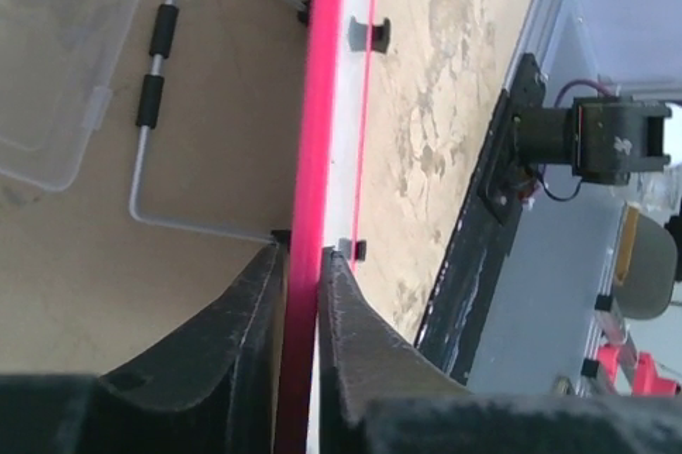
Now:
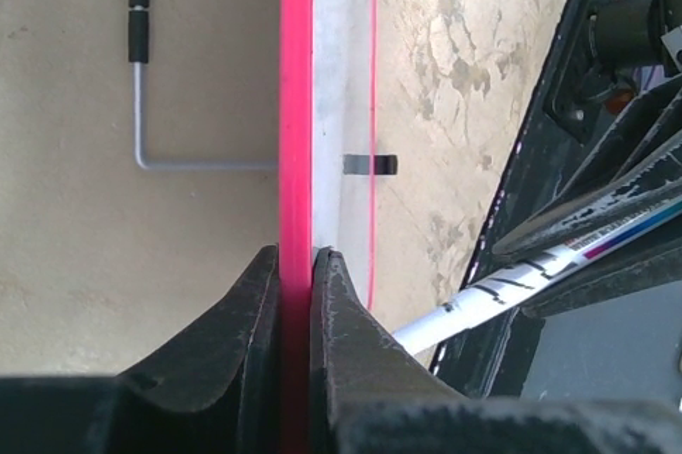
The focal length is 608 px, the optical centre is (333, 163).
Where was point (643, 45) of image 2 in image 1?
[556, 148]
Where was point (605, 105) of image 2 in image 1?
[518, 193]
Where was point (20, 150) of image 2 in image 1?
[109, 204]
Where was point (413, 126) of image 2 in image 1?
[393, 201]
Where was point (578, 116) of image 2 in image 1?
[502, 201]
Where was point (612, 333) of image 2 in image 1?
[507, 390]
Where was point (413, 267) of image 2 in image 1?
hidden
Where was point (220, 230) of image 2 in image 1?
hidden
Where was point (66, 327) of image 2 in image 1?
hidden
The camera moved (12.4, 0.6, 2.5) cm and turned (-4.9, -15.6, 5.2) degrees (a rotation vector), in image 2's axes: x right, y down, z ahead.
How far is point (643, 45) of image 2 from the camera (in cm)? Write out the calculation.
Same point in image 1: (556, 148)
Lens distortion: small
Corrected for the turn = (556, 148) rotated by (4.9, 15.6, -5.2) degrees = (768, 57)
Shift in x = 768 - 643 = 125 px
Pixels from centre = 768 - 333 = 435 px
Depth = (focal length * move right - pixels from centre * move ahead) / shift = (608 * 12.4 - 435 * 2.5) / 125 = (7539.2 - 1087.5) / 125 = 6451.7 / 125 = 51.6 cm
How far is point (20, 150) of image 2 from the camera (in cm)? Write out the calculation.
Same point in image 1: (109, 204)
Lens distortion: small
Corrected for the turn = (109, 204) rotated by (4.9, 15.6, -5.2) degrees = (286, 162)
Shift in x = 286 - 20 = 266 px
Pixels from centre = 286 - 333 = -47 px
Depth = (focal length * move right - pixels from centre * move ahead) / shift = (608 * 12.4 - (-47) * 2.5) / 266 = (7539.2 - (-117.5)) / 266 = 7656.7 / 266 = 28.8 cm
